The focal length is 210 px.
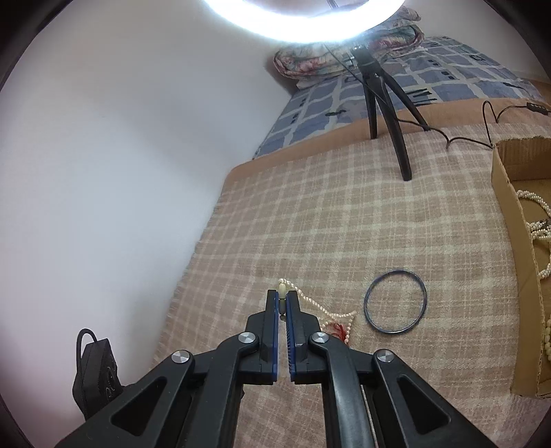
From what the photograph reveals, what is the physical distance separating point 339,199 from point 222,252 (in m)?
0.258

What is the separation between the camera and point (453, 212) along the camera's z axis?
18.8 centimetres

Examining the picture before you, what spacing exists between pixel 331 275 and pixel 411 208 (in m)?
0.137

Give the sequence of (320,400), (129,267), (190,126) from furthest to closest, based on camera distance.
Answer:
(190,126)
(129,267)
(320,400)

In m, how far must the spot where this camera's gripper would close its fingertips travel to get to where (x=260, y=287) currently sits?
0.194

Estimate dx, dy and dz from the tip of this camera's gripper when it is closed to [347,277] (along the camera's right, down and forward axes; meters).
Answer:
(0.082, 0.008, 0.112)

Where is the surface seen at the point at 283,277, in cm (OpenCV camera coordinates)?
(0.9, 5.4, 30.2)

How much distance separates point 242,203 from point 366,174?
0.301 metres

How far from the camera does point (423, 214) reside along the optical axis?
216 millimetres

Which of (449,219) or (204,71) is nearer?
(449,219)

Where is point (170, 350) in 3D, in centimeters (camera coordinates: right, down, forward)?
(-23.2, 24.0, 37.3)

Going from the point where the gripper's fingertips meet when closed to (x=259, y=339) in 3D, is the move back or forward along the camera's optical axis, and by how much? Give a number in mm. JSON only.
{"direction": "back", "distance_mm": 49}

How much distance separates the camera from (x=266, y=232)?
1.248 ft

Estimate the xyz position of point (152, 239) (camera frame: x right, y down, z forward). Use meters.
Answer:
(-0.300, -0.001, 0.445)

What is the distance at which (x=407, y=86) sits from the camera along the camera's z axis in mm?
395

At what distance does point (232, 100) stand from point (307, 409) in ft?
2.809

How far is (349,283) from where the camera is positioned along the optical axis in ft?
0.772

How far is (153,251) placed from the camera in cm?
44.6

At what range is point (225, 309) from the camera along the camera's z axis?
337 millimetres

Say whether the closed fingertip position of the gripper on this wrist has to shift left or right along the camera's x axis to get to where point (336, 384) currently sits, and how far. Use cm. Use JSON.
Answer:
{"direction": "right", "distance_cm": 1.7}

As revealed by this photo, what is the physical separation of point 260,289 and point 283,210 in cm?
15.2

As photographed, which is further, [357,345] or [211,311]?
[211,311]

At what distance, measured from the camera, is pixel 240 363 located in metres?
0.068

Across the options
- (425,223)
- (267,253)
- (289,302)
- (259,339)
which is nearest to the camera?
(259,339)

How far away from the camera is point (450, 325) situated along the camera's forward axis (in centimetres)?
13.8

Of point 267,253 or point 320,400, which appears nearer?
point 320,400

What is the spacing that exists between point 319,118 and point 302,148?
0.180 metres
